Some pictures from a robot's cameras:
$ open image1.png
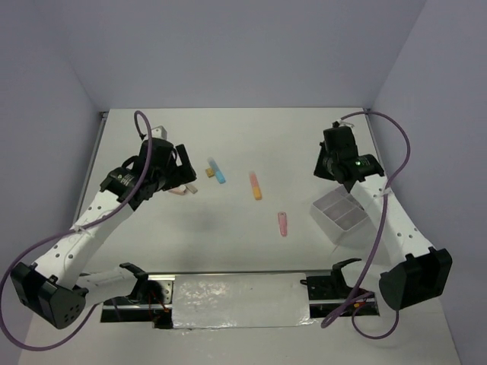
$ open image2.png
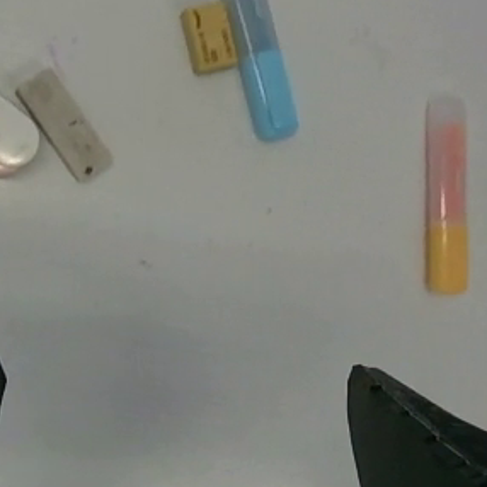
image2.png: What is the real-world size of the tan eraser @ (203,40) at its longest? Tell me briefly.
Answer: That's around 1.3in.
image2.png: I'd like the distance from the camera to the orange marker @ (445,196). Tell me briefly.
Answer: Somewhere near 15.7in.
